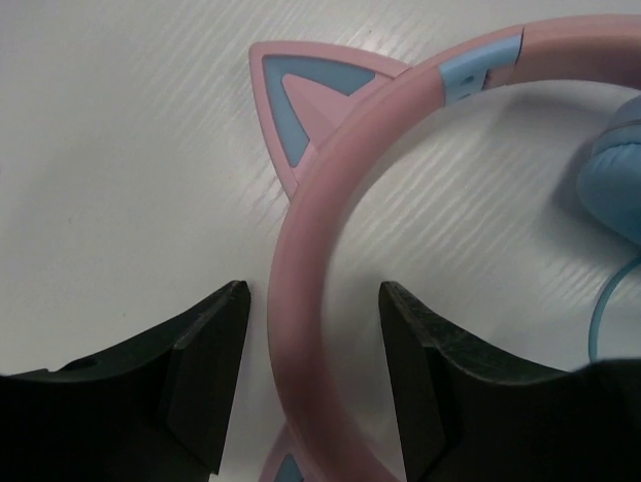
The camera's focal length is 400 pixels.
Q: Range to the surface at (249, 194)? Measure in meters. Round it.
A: From the lens, the surface at (249, 194) is about 0.15 meters away.
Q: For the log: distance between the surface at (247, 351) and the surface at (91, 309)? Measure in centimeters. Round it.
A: The segment joining the surface at (247, 351) and the surface at (91, 309) has a length of 6 centimeters.
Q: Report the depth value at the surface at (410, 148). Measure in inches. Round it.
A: The surface at (410, 148) has a depth from the camera of 6 inches.
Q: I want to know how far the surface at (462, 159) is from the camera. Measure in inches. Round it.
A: The surface at (462, 159) sits 6 inches from the camera.
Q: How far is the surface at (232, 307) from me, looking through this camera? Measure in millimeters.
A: From the lens, the surface at (232, 307) is about 130 millimeters away.
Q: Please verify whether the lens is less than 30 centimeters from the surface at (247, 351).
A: Yes.
